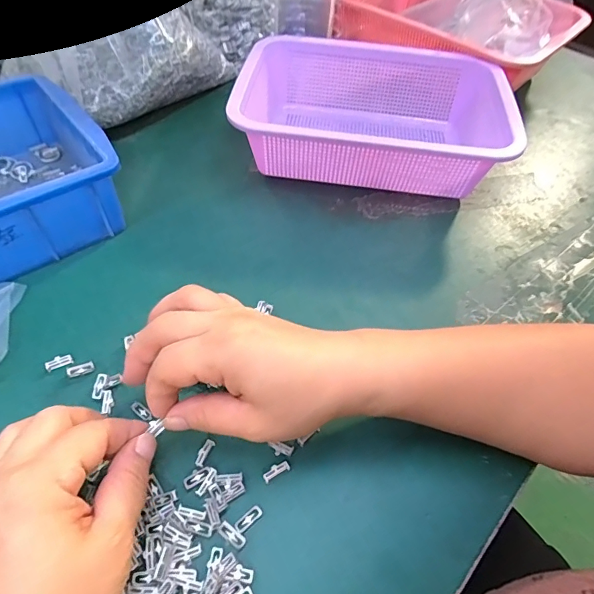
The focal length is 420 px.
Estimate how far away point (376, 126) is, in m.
0.404
